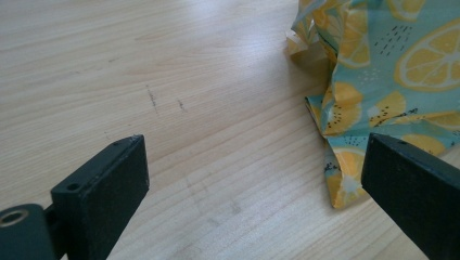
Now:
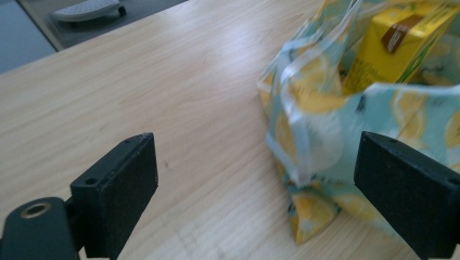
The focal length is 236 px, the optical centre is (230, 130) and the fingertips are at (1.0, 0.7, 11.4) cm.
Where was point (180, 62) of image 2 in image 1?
[208, 10]
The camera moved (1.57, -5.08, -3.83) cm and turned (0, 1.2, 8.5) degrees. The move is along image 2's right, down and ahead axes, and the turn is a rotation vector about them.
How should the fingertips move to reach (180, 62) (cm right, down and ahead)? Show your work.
Match in image 1: (208, 10)
Lens distortion: small
Corrected for the turn = (208, 10) rotated by (0, -1.2, -8.5) degrees = (185, 15)
Parallax in y = 15 - 62 = -47 px
Pixels from centre = 15 - 130 = -115 px
Depth = (focal length * move down - pixels from centre * move ahead) / parallax = (236 * (-5.08) - (-115) * (-3.83)) / (-47) = (-1198.88 - 440.45) / (-47) = -1639.33 / (-47) = 34.9 cm
Right of the camera = (x - centre x) * depth / focal length = (180 - 230) * 34.9 / 236 = -7.4 cm
Down from the camera = (y - centre y) * depth / focal length = (62 - 130) * 34.9 / 236 = -10.1 cm
From the fingertips = (right, down, depth) - fingertips = (-7.4, -10.1, 34.9) - (1.0, 0.7, 11.4) = (-8.4, -10.8, 23.5) cm
Between the fingers? no
